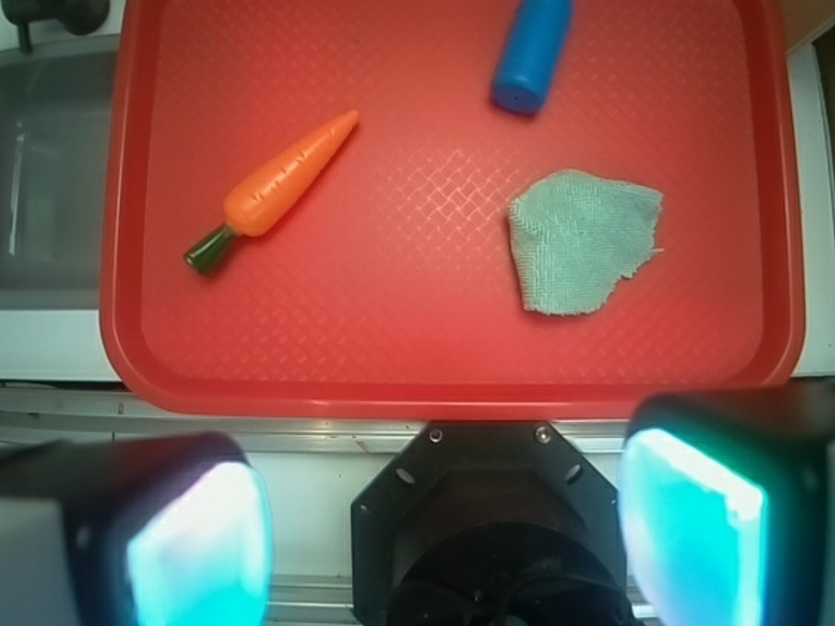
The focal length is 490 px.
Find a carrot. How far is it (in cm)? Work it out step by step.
Location: (289, 176)
Edge pixels: (193, 268), (350, 111)
Span in pixels = √((350 − 193)² + (268 − 111)²) = 222 px
True span ≈ 12.4 cm
Depth = focal length × true span ÷ span in pixels = 490 × 12.4 ÷ 222 = 27.4 cm
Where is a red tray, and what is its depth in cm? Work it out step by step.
Location: (443, 361)
Edge pixels: (108, 176), (794, 176)
Span in pixels = 794 − 108 = 686 px
True span ≈ 40.1 cm
Depth = focal length × true span ÷ span in pixels = 490 × 40.1 ÷ 686 = 28.6 cm
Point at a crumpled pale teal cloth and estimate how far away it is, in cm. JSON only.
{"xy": [579, 240], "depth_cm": 26.1}
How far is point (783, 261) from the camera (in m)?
0.277
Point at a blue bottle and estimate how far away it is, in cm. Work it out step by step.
Location: (533, 27)
Edge pixels: (515, 16), (567, 33)
Span in pixels = √((567 − 515)² + (33 − 16)²) = 55 px
True span ≈ 3.2 cm
Depth = focal length × true span ÷ span in pixels = 490 × 3.2 ÷ 55 = 28.5 cm
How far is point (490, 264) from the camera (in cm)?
28.2
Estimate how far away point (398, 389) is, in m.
0.273
